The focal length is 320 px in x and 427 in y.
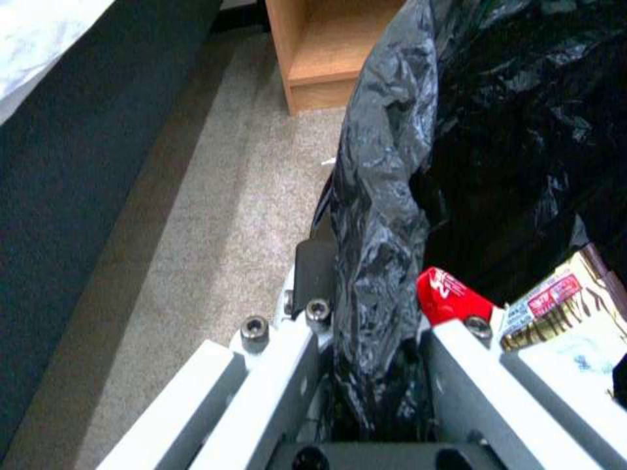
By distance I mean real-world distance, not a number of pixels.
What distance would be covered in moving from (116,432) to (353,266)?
0.524 m

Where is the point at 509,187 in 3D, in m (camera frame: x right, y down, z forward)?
(0.130, -0.023, 0.210)

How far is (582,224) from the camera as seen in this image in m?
0.207

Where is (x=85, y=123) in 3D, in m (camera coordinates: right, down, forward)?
(-0.242, -0.088, 0.337)

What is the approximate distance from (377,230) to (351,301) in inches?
0.62

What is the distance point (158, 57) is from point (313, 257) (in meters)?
0.448

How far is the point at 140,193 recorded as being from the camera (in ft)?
2.387

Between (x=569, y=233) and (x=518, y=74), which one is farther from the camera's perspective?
(x=569, y=233)

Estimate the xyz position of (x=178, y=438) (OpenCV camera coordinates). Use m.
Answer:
(-0.027, 0.031, 0.064)

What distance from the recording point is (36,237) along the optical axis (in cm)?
29.1

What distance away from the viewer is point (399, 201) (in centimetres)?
8.9

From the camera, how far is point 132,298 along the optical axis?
58.2 cm

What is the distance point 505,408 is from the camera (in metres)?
0.063

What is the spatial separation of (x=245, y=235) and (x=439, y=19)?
20.04 inches

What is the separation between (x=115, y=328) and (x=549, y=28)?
0.644 m

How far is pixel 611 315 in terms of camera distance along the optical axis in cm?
19.9

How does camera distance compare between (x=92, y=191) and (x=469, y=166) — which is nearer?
(x=469, y=166)

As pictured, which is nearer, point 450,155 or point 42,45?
point 450,155

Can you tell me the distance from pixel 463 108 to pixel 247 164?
22.78 inches

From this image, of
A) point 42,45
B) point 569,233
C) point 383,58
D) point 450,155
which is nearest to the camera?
point 383,58

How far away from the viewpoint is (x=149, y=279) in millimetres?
597

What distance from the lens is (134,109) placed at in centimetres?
41.1

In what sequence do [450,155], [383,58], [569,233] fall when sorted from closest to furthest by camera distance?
[383,58]
[450,155]
[569,233]
